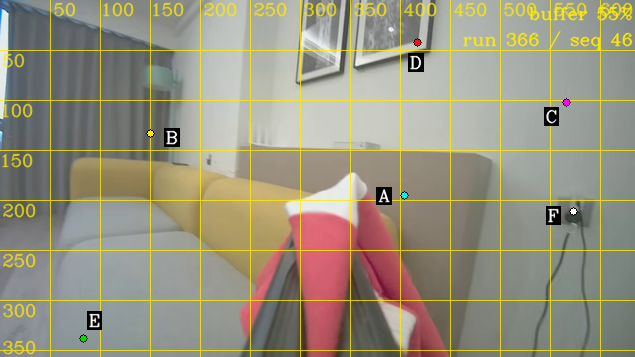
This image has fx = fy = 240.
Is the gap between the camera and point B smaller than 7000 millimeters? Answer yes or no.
Yes.

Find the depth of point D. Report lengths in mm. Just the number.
1087

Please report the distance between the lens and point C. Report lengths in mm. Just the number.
760

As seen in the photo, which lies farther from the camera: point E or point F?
point F

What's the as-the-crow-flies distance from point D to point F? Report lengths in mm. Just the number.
893

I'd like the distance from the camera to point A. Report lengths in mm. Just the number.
884

